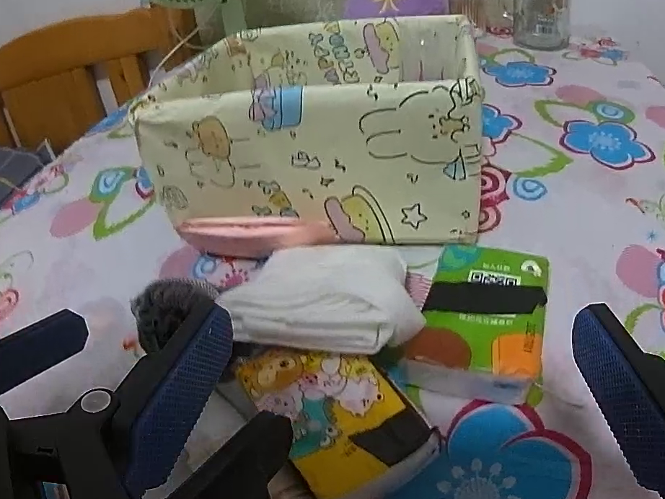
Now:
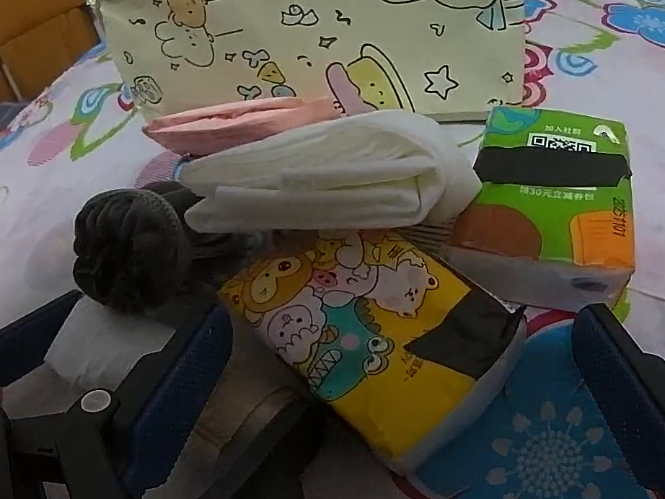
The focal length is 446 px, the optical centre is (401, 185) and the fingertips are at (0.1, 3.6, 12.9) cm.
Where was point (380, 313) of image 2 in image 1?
[339, 410]
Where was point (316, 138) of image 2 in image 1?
[311, 296]
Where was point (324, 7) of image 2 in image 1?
[325, 156]
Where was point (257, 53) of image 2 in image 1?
[270, 183]
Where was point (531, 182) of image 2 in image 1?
[467, 310]
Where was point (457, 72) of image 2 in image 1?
[426, 209]
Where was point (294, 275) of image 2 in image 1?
[289, 372]
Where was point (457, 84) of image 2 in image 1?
[426, 218]
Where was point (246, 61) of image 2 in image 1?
[260, 188]
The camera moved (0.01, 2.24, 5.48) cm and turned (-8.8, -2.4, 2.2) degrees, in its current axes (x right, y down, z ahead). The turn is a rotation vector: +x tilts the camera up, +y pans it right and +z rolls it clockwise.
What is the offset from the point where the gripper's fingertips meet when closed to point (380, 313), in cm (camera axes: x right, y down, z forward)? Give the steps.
In image 1: (339, 410)
Lens distortion: noticeable, but triangulation still works here
Without the rotation = (339, 410) rotated by (8.8, 2.4, -2.2) degrees = (368, 331)
Parallax in y = 331 - 313 = 18 px
Pixels from centre = 331 - 185 = 146 px
Depth = (focal length * move down - pixels from centre * move ahead) / parallax = (446 * 2.24 - 146 * 5.48) / 18 = (999.04 - 800.08) / 18 = 198.96 / 18 = 11.1 cm
Right of the camera = (x - centre x) * depth / focal length = (380 - 401) * 11.1 / 446 = -0.5 cm
Down from the camera = (y - centre y) * depth / focal length = (313 - 185) * 11.1 / 446 = 3.2 cm
From the fingertips = (right, down, depth) - fingertips = (-0.5, 3.2, 11.1) - (0.1, 3.6, 12.9) = (-0.6, -0.4, -1.8) cm
If I closed now, would that point be between the fingertips? yes
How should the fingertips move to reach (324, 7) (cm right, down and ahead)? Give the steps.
In image 1: (325, 156)
Lens distortion: too large to triangulate
Depth by eye ~ 16.0 cm
Right of the camera ~ -3.0 cm
Down from the camera ~ -6.8 cm
From the fingertips = (right, down, depth) - fingertips = (-3.0, -6.8, 16.0) - (0.1, 3.6, 12.9) = (-3.1, -10.4, 3.1) cm
If I closed now, would that point be between the fingertips? no
